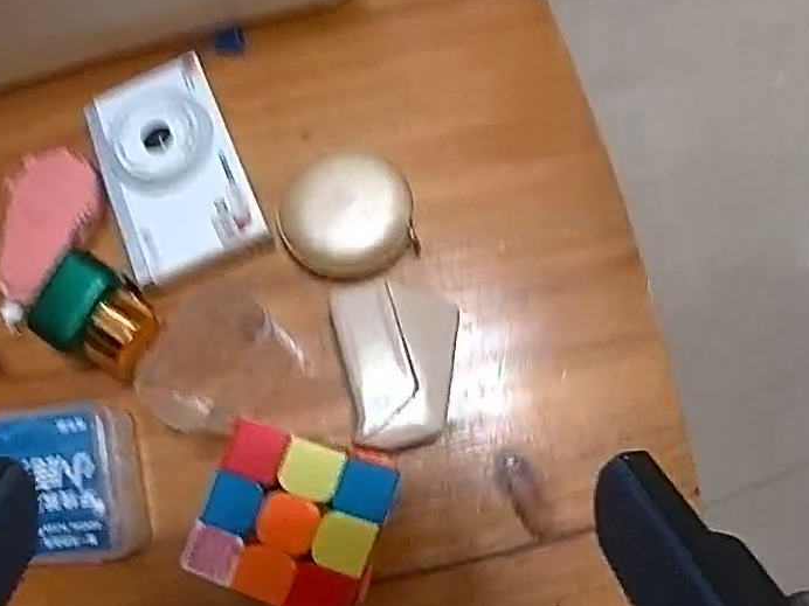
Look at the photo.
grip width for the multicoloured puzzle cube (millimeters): 53
